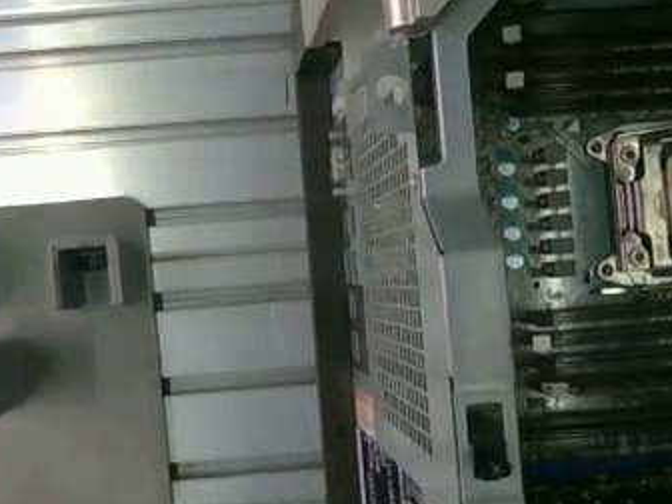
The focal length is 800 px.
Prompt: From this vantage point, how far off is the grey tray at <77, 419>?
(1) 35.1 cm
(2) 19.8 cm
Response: 1

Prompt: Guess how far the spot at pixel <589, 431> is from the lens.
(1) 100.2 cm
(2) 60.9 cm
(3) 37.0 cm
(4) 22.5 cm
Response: 3

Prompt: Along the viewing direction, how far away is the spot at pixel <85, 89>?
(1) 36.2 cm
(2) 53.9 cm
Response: 1

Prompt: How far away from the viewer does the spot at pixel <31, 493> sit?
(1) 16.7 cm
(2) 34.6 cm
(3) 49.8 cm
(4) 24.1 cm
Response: 2

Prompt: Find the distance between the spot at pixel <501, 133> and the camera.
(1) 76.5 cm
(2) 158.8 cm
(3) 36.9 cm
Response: 3

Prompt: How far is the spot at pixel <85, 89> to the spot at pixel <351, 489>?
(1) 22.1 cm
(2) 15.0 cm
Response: 1

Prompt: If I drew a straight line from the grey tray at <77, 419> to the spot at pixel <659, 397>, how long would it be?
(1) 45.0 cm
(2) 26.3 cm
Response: 2

